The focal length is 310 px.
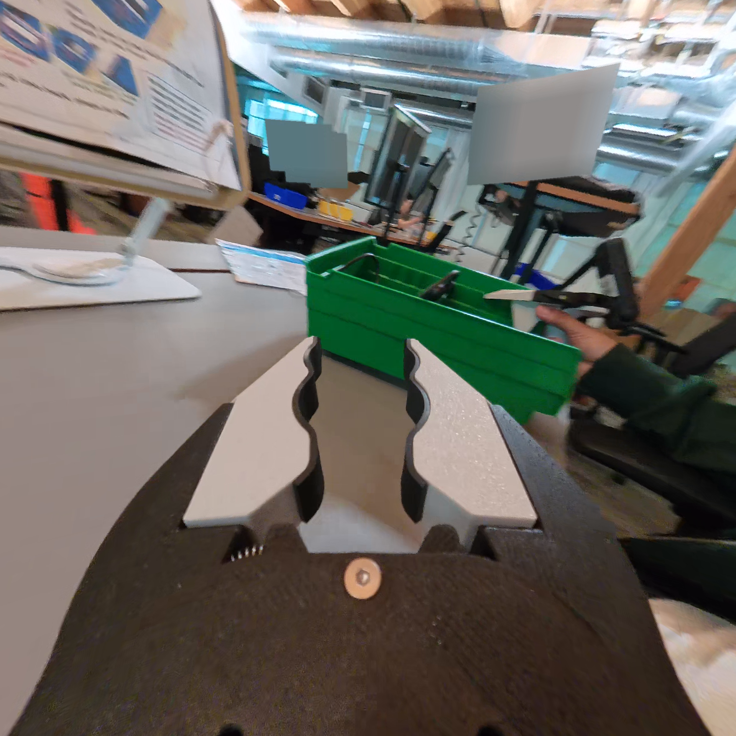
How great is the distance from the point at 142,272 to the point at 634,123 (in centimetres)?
594.1

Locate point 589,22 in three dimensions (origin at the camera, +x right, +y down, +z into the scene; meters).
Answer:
(2.559, -3.983, 3.563)

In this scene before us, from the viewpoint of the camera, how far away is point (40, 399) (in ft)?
0.686

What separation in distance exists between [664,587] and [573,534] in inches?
13.62

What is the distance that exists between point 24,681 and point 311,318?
0.974 feet

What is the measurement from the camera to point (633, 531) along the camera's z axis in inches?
54.58

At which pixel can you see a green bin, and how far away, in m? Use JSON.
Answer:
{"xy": [418, 331], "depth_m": 0.309}

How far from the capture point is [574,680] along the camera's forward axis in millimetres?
40

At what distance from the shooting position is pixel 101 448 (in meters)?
0.192

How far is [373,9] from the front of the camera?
4537 mm

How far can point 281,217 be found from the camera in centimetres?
243.4

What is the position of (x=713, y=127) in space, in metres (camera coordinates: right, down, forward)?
(3.681, -2.561, 3.293)

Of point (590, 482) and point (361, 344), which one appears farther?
point (590, 482)

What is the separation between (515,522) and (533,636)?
0.021 meters

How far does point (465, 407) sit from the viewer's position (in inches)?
3.61

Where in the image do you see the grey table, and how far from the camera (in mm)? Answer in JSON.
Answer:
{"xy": [119, 398], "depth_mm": 230}

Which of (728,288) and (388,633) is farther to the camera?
(728,288)

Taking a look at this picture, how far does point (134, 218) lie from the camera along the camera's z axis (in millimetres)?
3417

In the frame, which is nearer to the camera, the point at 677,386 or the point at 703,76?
the point at 677,386
